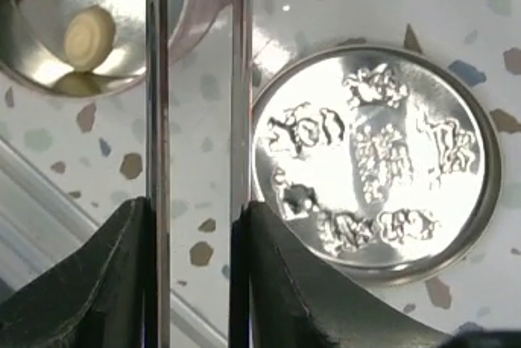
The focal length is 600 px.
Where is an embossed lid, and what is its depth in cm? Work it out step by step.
Position in the image: (378, 161)
Endpoints: (288, 69), (466, 247)
Size in the image = √((466 - 288)² + (247 - 69)²) = 252 px
Physical size ≈ 13.7 cm
Depth = focal length · physical size / size in the image = 600 · 13.7 / 252 = 32.6 cm
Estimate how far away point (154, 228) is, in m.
0.13
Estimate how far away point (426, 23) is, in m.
0.30
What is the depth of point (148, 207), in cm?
13.4
